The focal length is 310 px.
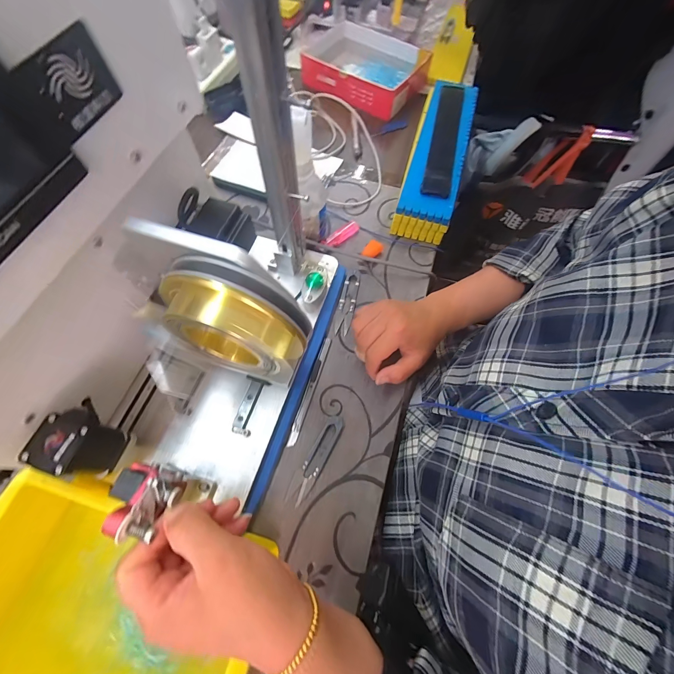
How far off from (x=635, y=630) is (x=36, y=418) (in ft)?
1.32

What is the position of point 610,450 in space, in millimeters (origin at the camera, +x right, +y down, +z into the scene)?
(148, 62, 166)

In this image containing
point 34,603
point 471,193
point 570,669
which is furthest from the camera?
point 471,193

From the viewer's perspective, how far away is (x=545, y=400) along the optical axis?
0.673 ft

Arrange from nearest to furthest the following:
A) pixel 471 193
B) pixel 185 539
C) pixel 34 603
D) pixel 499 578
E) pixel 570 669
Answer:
pixel 570 669 → pixel 499 578 → pixel 185 539 → pixel 34 603 → pixel 471 193

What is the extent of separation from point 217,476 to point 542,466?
0.29 meters

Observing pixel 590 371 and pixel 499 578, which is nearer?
pixel 499 578

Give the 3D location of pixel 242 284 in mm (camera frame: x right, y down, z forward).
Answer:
(-63, -35, 204)

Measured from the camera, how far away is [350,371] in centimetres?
39.7

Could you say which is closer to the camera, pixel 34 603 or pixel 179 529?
pixel 179 529

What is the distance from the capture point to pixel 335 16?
2.246 ft

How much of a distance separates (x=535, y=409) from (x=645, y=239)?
0.435ft

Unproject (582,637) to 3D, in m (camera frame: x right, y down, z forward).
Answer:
(0.104, 0.127, 0.129)

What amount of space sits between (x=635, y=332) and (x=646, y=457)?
2.97 inches

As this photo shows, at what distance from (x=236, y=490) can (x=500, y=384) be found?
27.2cm

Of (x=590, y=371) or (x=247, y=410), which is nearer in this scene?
(x=590, y=371)

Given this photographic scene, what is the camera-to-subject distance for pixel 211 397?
1.164 ft

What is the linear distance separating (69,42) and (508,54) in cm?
83.7

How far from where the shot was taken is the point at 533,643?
14.1cm

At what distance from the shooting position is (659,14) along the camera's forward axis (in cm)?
60.2

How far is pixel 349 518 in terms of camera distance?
0.33m

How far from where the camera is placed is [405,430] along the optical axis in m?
0.38

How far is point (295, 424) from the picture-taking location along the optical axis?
367 mm
